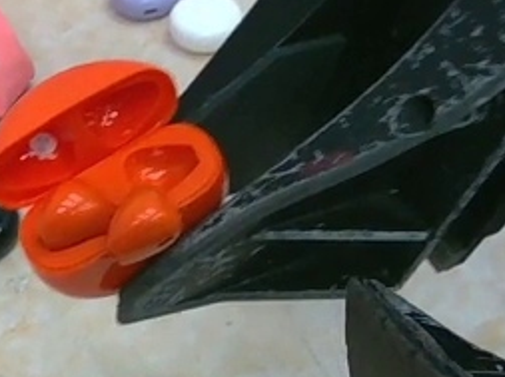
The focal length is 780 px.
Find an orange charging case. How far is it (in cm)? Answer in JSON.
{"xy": [112, 178], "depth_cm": 17.1}
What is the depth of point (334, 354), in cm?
36.8
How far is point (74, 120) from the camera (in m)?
0.167
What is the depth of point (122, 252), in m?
0.165
